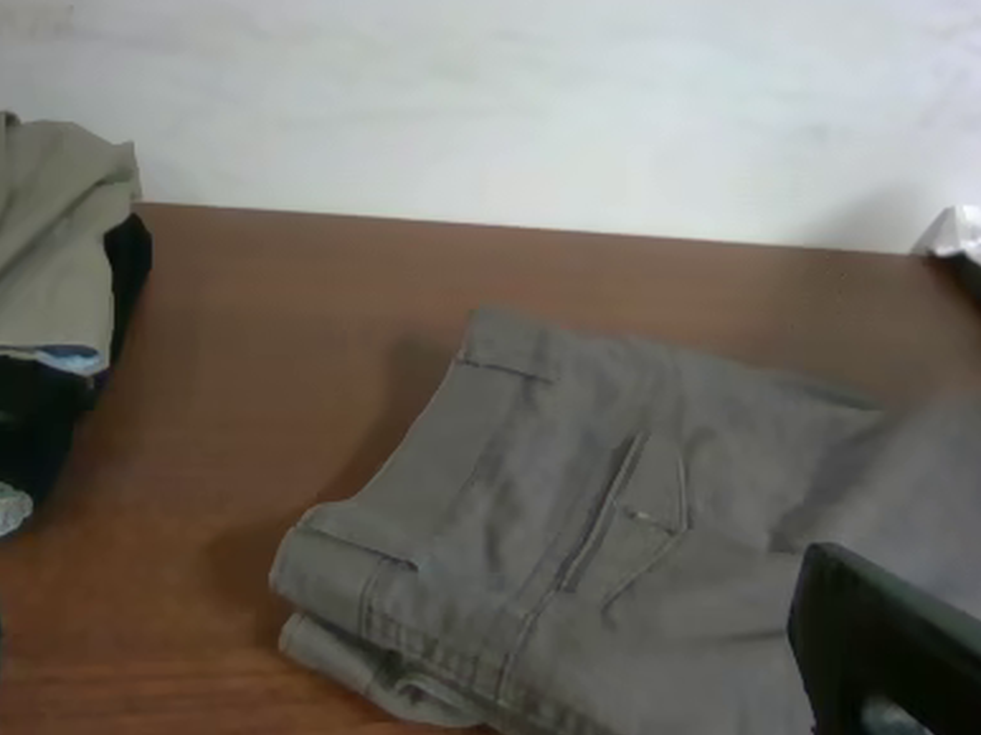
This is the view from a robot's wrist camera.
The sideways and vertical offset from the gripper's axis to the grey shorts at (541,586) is 5.7 centimeters right and 17.8 centimeters down.
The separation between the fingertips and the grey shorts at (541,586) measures 25.7 centimeters.
